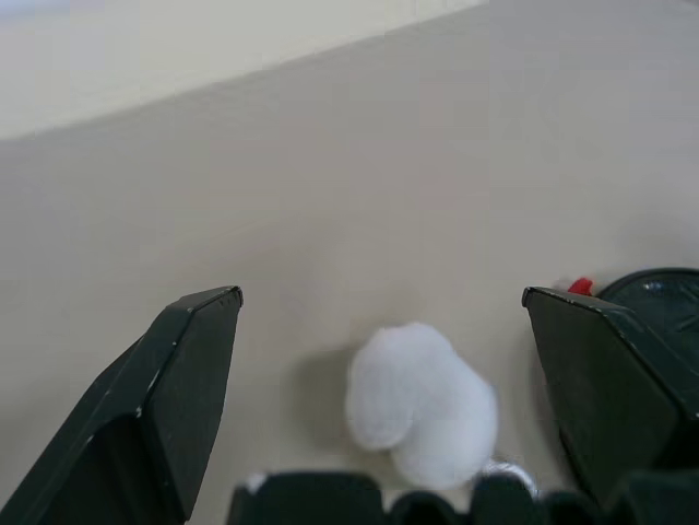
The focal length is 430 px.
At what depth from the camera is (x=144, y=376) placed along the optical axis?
62 millimetres

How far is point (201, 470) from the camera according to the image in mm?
74

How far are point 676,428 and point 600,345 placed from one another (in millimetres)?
18

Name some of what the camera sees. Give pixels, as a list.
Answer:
- ball (421, 404)

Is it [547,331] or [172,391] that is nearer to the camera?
[172,391]

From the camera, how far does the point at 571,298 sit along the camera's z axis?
3.41 inches

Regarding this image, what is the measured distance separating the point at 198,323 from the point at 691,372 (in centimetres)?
7.8

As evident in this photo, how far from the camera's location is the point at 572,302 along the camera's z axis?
8.3cm

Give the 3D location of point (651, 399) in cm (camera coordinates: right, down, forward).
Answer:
(4.4, 1.9, 6.1)

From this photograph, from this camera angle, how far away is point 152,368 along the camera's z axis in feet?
0.208

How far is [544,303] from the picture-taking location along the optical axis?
9.7cm

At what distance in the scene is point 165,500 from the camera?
0.213ft

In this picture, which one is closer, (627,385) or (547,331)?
(627,385)

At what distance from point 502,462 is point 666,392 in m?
0.130

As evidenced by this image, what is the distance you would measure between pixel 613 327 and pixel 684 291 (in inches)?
8.70

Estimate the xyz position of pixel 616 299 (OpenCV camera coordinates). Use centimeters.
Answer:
(14.4, 1.8, 23.0)

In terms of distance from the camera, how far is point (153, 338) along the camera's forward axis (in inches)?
2.71
